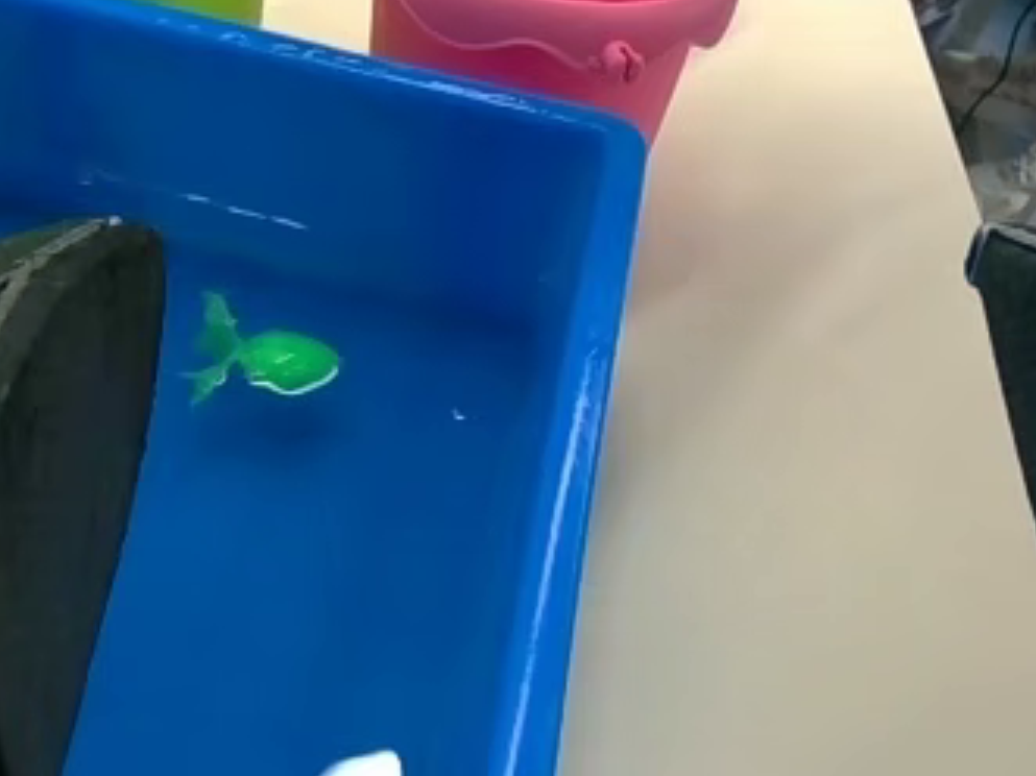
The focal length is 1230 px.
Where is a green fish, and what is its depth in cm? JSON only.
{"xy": [289, 364], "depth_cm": 30.3}
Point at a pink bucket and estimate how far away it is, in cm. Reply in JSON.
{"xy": [499, 4], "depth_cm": 31.0}
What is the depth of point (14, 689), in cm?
6.7
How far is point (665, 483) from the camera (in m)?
0.314
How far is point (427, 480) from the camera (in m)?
0.290
